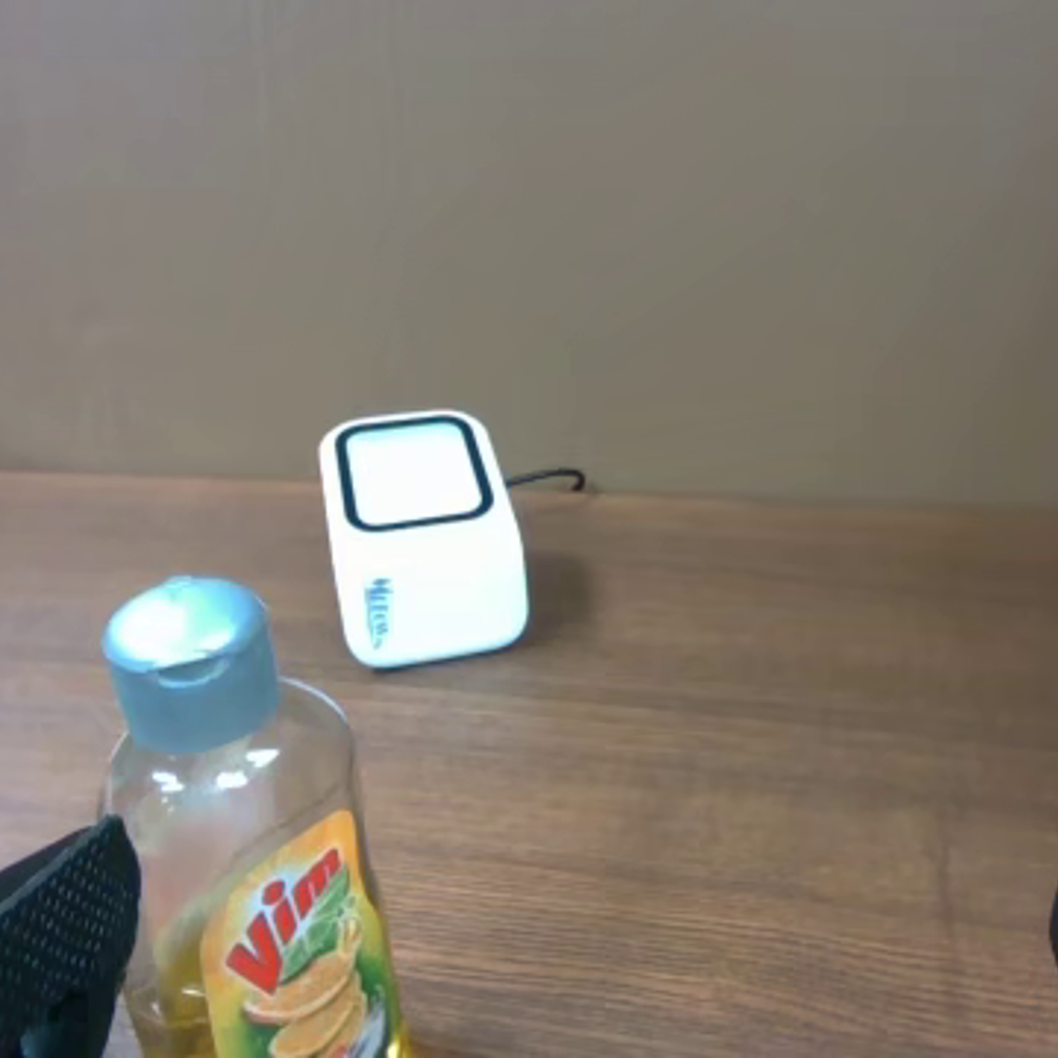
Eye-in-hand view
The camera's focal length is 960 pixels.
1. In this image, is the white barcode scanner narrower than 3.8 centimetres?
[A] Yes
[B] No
B
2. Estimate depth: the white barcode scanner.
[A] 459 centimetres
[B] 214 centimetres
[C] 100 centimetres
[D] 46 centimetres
D
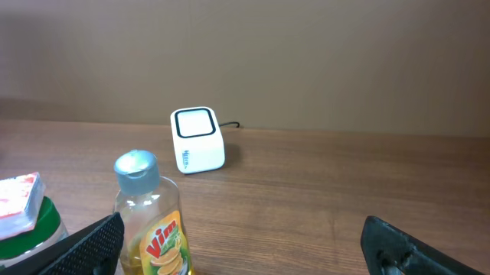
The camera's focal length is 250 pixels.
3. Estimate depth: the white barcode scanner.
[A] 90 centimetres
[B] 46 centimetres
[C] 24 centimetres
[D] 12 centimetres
B
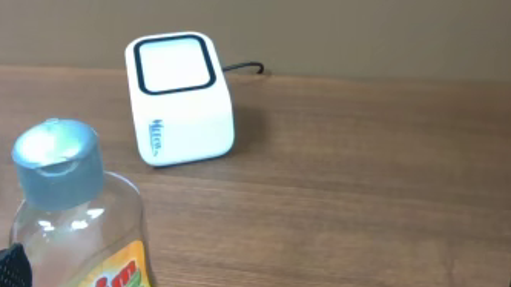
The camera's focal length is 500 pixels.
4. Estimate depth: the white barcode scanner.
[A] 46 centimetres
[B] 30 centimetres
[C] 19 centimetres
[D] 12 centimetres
A
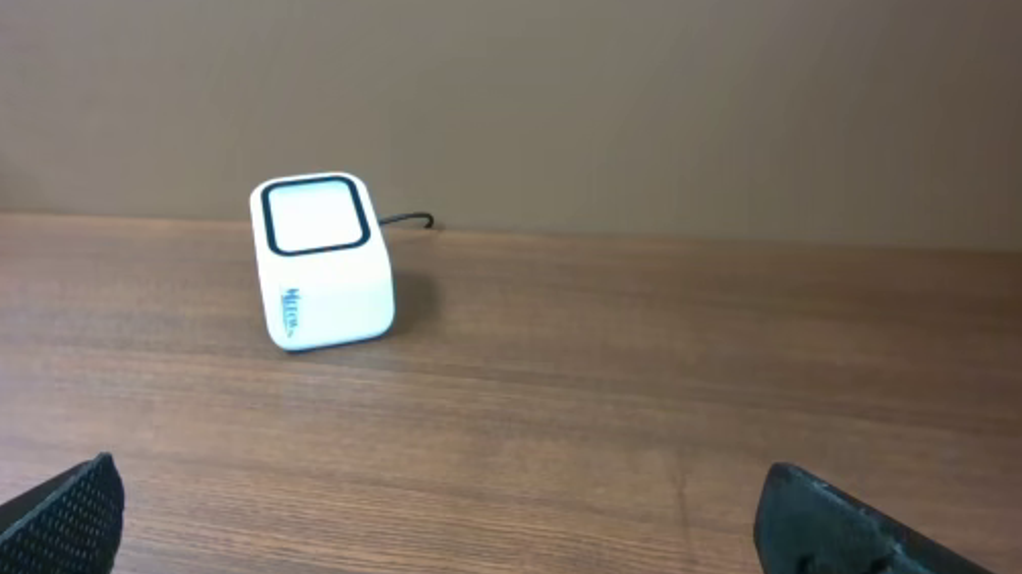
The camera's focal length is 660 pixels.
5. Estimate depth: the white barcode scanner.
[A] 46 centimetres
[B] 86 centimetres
A
